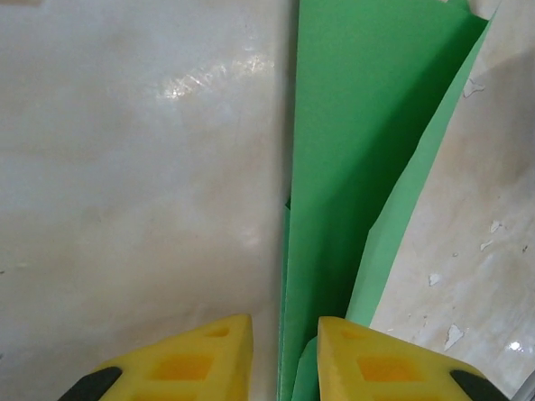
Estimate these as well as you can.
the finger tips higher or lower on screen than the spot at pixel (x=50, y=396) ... Higher.
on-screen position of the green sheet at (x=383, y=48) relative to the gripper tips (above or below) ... Above.
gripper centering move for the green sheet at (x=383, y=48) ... Right by 2.8 cm; up by 6.8 cm.
